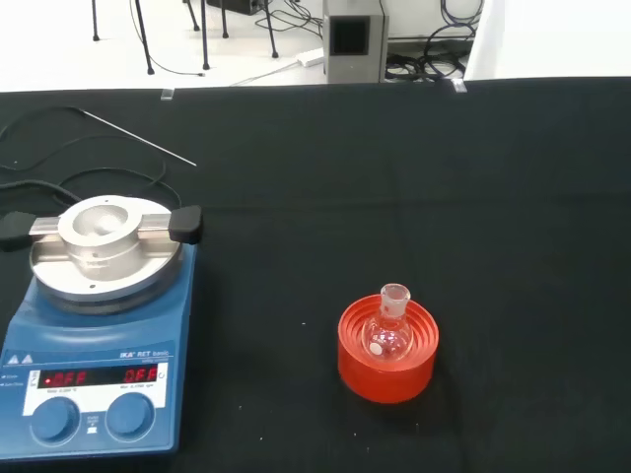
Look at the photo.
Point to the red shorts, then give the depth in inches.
Not visible.
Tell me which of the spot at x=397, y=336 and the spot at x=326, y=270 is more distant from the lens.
The spot at x=326, y=270.
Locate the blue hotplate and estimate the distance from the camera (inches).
x=95, y=360, 21.4 inches
